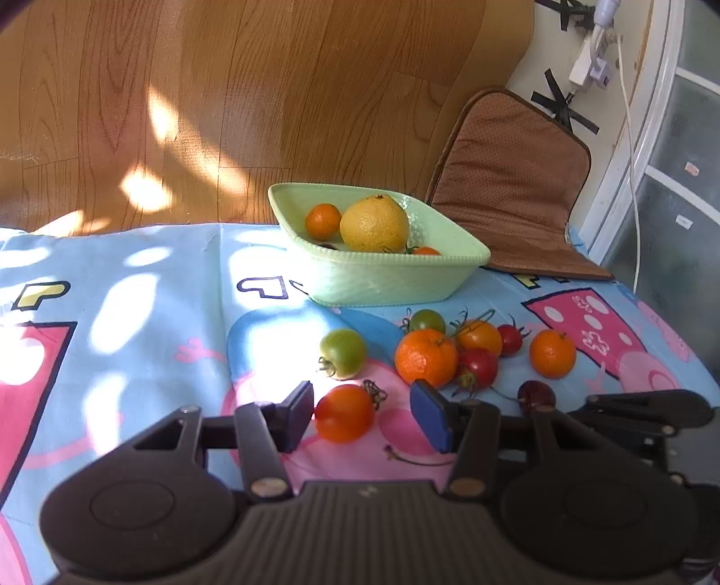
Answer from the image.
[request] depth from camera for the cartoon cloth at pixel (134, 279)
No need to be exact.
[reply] approximately 220 millimeters
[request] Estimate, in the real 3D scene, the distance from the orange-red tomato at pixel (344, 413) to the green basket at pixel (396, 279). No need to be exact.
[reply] approximately 120 millimeters
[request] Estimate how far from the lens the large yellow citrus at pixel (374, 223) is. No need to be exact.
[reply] approximately 297 millimeters
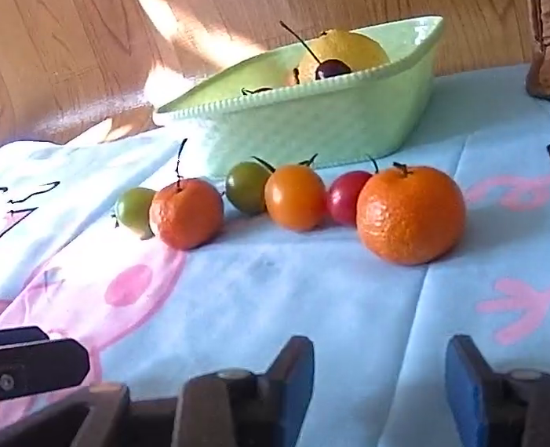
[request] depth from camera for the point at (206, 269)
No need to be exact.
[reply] approximately 279 millimeters
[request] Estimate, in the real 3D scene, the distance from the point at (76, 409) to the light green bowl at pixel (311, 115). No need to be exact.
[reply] approximately 253 millimeters
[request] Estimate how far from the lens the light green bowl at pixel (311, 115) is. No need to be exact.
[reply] approximately 317 millimeters
